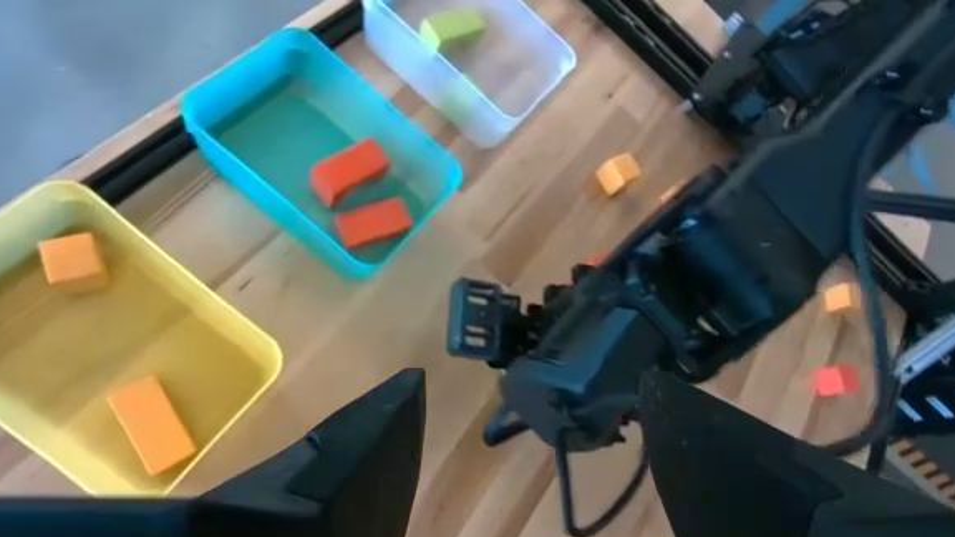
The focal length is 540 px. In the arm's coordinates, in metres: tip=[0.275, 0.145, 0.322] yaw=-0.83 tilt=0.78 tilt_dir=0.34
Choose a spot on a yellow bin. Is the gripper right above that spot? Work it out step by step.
Yellow bin: pixel (55, 347)
Going straight down, the gripper lands at: (349, 473)
Offset right in the picture ≈ -0.203 m
Offset up in the picture ≈ 0.076 m
Picture right, in the arm's axes = (cos(yaw), sin(yaw)) = (cos(-0.83), sin(-0.83)) = (0.675, -0.738)
Picture up, in the arm's axes = (-sin(yaw), cos(yaw)) = (0.738, 0.675)
Move = offset right × picture right + offset up × picture up = -0.203 × (0.675, -0.738) + 0.076 × (0.738, 0.675) = (-0.081, 0.201) m
Goal = tip + move = (0.275, 0.145) + (-0.081, 0.201) = (0.194, 0.346) m
Length of the move = √((-0.081)² + 0.201²) = 0.217 m
Lined up (within 0.02 m)? 0.217 ≥ 0.02, so no
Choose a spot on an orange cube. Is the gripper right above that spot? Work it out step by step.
Orange cube: pixel (70, 257)
Going straight down, the gripper lands at: (349, 473)
Offset right in the picture ≈ -0.198 m
Offset up in the picture ≈ 0.129 m
Picture right, in the arm's axes = (cos(yaw), sin(yaw)) = (cos(-0.83), sin(-0.83)) = (0.675, -0.738)
Picture up, in the arm's axes = (-sin(yaw), cos(yaw)) = (0.738, 0.675)
Move = offset right × picture right + offset up × picture up = -0.198 × (0.675, -0.738) + 0.129 × (0.738, 0.675) = (-0.038, 0.233) m
Goal = tip + move = (0.275, 0.145) + (-0.038, 0.233) = (0.237, 0.378) m
Length of the move = √((-0.038)² + 0.233²) = 0.236 m
Lined up (within 0.02 m)? 0.236 ≥ 0.02, so no
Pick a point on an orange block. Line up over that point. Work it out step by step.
Orange block: pixel (141, 405)
Going straight down, the gripper lands at: (349, 473)
Offset right in the picture ≈ -0.141 m
Offset up in the picture ≈ 0.038 m
Picture right, in the arm's axes = (cos(yaw), sin(yaw)) = (cos(-0.83), sin(-0.83)) = (0.675, -0.738)
Picture up, in the arm's axes = (-sin(yaw), cos(yaw)) = (0.738, 0.675)
Move = offset right × picture right + offset up × picture up = -0.141 × (0.675, -0.738) + 0.038 × (0.738, 0.675) = (-0.067, 0.130) m
Goal = tip + move = (0.275, 0.145) + (-0.067, 0.130) = (0.208, 0.275) m
Length of the move = √((-0.067)² + 0.130²) = 0.146 m
Lined up already (within 0.02 m)? 0.146 ≥ 0.02, so no
